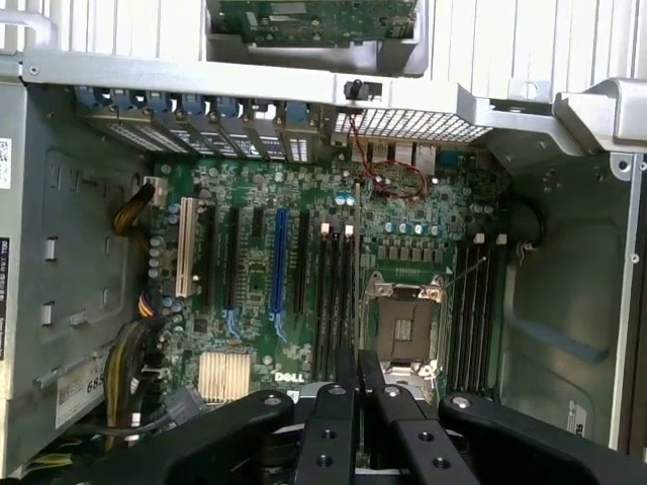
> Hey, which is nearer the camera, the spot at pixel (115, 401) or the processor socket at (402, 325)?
the spot at pixel (115, 401)
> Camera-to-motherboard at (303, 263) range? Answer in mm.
about 351 millimetres
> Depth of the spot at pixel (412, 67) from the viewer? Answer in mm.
about 371 millimetres
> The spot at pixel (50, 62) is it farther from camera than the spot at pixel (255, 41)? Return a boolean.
false
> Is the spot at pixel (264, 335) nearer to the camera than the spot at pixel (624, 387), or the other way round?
the spot at pixel (624, 387)
